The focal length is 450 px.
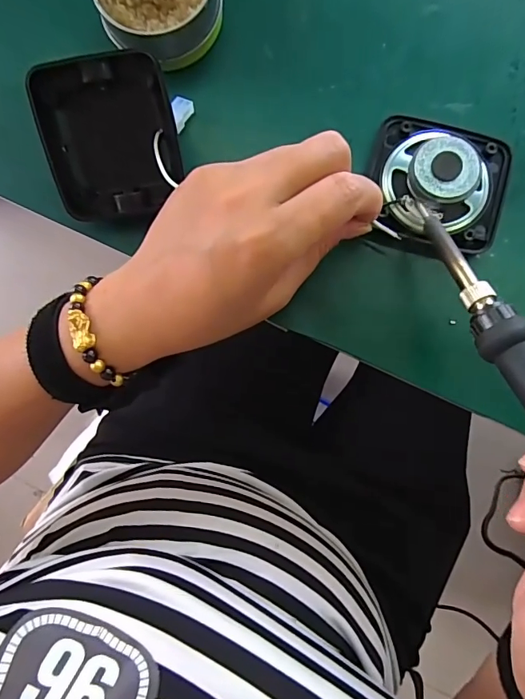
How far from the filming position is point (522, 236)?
9.50 inches

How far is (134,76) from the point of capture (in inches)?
8.78

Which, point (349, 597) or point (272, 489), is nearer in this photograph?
point (349, 597)

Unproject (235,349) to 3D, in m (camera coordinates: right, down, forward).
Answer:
(-0.027, 0.000, 0.460)

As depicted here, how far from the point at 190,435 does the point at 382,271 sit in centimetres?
26.1

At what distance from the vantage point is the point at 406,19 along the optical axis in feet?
0.820

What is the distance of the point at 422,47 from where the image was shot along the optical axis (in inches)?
9.83

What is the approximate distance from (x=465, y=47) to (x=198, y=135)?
15.5cm

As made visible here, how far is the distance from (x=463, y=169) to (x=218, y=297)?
0.139 meters

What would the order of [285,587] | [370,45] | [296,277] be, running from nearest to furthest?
[296,277] < [370,45] < [285,587]

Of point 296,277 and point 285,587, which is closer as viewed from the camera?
point 296,277

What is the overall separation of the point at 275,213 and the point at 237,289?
0.036m

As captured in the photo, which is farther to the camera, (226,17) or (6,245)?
(6,245)

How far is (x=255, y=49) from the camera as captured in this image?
0.254m

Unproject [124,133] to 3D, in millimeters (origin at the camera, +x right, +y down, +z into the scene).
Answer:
(-72, -112, 234)

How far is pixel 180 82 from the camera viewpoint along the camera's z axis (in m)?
0.250

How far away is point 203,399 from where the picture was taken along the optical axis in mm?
441

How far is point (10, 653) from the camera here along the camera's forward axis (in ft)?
0.522

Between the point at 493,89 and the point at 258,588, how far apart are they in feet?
1.045

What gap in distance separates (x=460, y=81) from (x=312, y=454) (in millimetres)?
356

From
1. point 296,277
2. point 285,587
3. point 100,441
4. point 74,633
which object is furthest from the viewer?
point 100,441

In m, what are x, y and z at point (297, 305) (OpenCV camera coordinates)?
(0.020, -0.025, 0.255)

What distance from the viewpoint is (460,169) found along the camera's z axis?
0.222 metres
